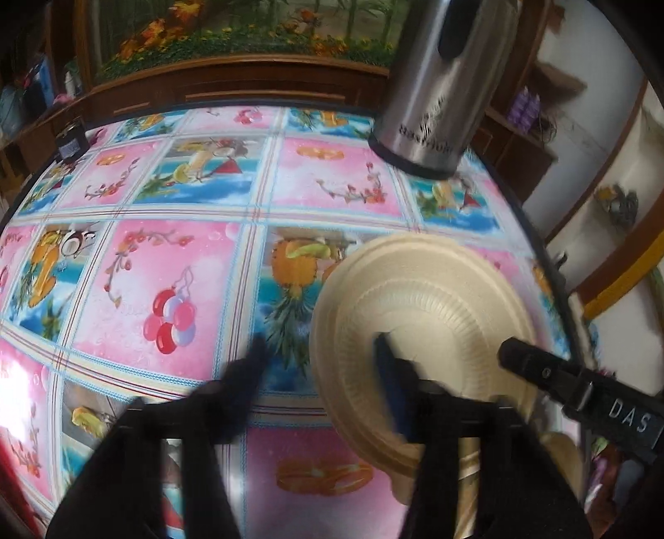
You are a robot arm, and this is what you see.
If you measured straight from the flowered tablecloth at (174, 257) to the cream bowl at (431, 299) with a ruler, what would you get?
197 mm
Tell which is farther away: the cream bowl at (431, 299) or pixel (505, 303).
the cream bowl at (431, 299)
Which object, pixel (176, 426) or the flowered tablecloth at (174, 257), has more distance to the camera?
the flowered tablecloth at (174, 257)
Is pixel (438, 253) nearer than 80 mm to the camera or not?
no
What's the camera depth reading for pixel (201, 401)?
72 mm
